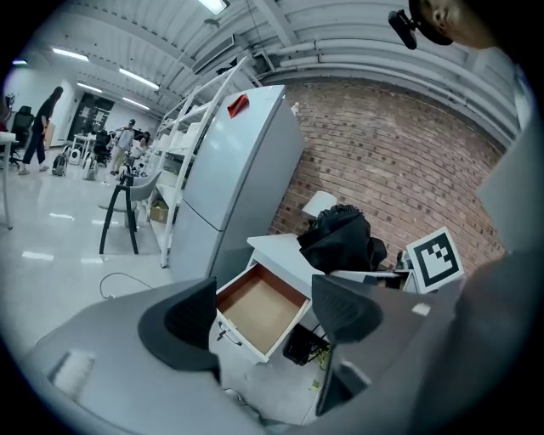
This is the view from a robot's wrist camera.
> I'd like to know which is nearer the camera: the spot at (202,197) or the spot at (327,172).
the spot at (202,197)
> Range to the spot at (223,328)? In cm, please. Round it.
approximately 34 cm
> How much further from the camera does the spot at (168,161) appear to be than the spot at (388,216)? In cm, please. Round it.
approximately 78 cm
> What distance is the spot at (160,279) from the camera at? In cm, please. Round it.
approximately 80 cm
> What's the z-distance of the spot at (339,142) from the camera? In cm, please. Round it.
approximately 92 cm
